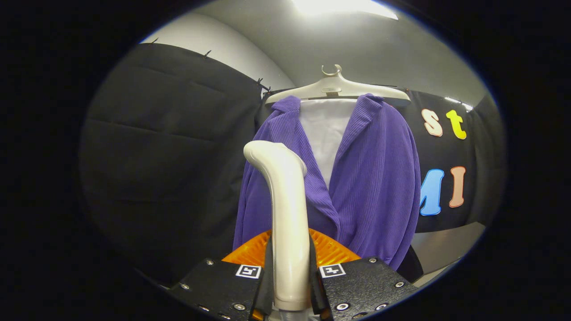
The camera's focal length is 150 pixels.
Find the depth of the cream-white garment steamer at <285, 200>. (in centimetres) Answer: It's 12.0 centimetres away.
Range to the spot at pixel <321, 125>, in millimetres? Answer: The depth is 281 millimetres.
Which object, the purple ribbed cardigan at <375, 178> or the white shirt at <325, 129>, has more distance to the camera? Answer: The white shirt is further away.
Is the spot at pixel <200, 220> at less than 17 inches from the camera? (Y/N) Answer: N
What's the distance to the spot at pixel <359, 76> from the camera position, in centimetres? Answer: 211.4 centimetres or so.
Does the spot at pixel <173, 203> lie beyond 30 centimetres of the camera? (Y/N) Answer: Y
